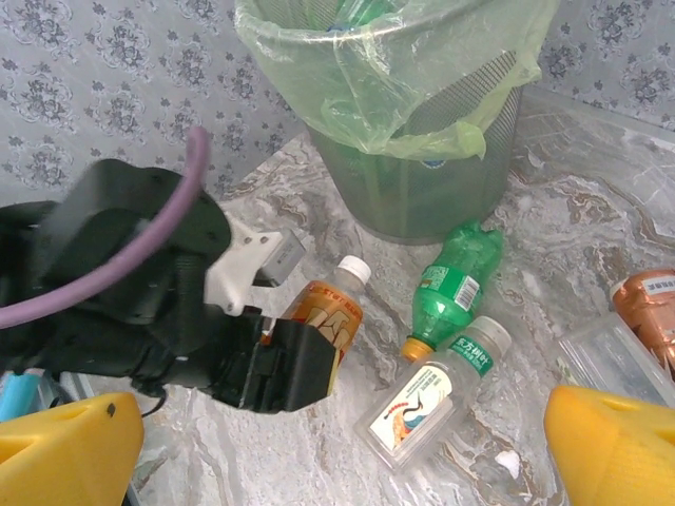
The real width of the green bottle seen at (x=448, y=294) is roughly 58 mm.
